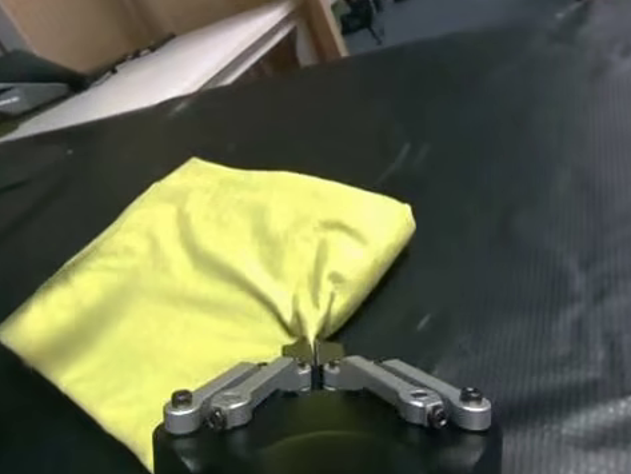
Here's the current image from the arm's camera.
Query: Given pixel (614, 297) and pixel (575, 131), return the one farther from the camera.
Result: Pixel (575, 131).
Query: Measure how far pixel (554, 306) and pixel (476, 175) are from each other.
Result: 12.3 cm.
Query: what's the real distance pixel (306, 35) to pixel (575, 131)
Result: 102.2 cm.
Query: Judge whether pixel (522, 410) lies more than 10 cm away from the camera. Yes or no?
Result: Yes.
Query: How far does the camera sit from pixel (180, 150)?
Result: 62.0 cm.
